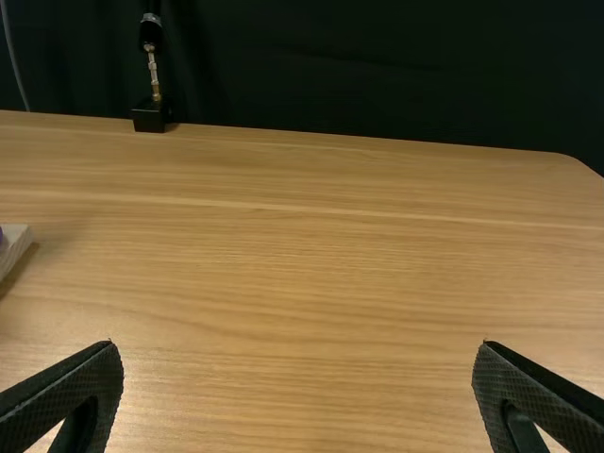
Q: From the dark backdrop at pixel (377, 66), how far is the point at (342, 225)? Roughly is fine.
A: 389 mm.
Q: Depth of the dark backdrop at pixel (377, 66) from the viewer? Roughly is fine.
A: 647 mm.
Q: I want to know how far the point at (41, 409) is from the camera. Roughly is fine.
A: 67 mm.
